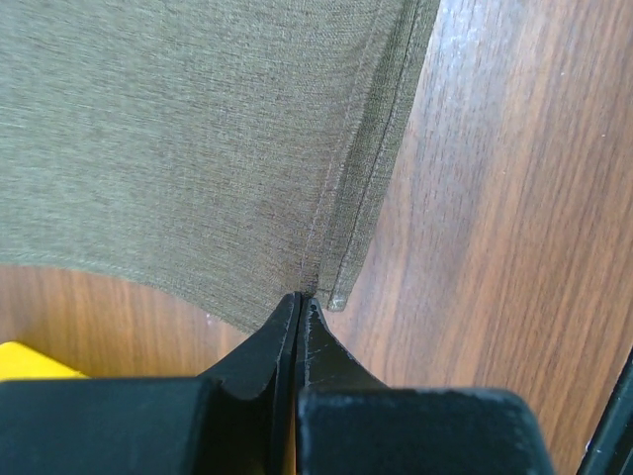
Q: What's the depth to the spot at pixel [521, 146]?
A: 17.9 centimeters from the camera.
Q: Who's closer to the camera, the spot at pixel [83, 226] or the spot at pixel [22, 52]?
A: The spot at pixel [22, 52].
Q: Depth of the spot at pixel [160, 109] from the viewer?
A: That's 17.6 centimeters.
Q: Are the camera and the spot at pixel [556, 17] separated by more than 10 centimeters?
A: yes
